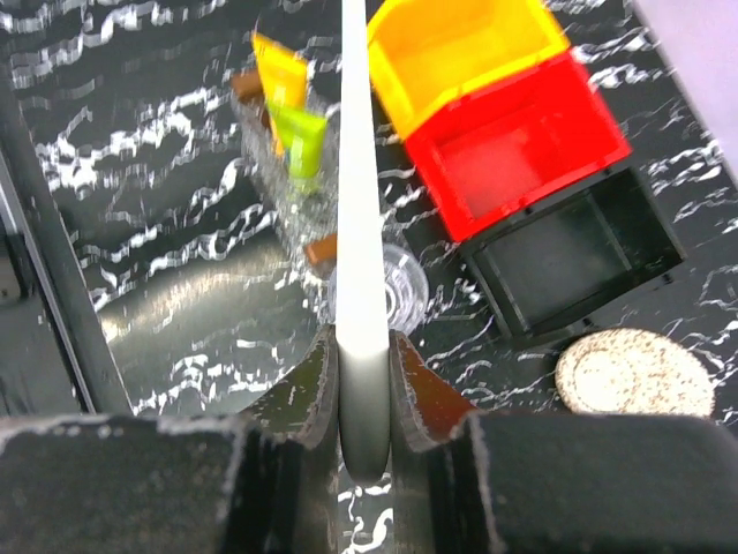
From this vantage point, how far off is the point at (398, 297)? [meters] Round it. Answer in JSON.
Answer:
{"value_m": 0.42}
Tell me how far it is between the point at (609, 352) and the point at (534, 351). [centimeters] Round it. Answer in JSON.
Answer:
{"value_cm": 8}
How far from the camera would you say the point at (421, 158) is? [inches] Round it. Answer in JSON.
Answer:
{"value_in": 18}
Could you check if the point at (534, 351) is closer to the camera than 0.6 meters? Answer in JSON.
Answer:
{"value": true}
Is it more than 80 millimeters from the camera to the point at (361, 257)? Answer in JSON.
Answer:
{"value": true}
